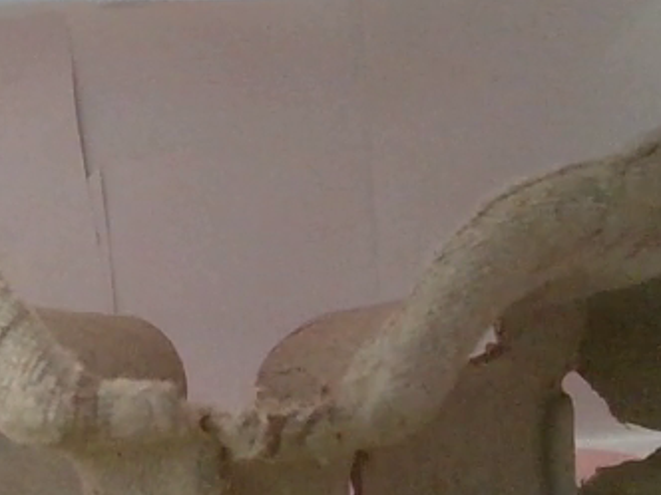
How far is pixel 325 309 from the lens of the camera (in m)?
0.184

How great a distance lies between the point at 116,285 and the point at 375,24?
82mm

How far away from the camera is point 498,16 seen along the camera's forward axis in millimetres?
172

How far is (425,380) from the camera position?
0.067 m

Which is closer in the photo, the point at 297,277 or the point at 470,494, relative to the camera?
the point at 470,494

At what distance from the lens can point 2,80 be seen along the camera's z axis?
0.555 ft

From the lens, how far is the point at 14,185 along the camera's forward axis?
0.571 feet

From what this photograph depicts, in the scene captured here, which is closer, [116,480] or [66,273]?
[116,480]

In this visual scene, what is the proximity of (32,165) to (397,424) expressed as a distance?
0.134 m

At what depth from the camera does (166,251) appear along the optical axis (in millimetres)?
179

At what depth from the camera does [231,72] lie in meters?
0.171

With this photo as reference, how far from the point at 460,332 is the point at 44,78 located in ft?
0.436

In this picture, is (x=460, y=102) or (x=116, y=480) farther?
(x=460, y=102)

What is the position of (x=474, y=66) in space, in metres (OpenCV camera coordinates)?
(0.030, -0.038, 0.174)

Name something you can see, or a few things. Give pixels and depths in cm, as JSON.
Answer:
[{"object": "pulp tray", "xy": [546, 261], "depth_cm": 7.4}]

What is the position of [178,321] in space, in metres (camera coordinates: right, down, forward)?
(-0.036, 0.017, 0.183)

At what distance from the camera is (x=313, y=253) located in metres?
0.181
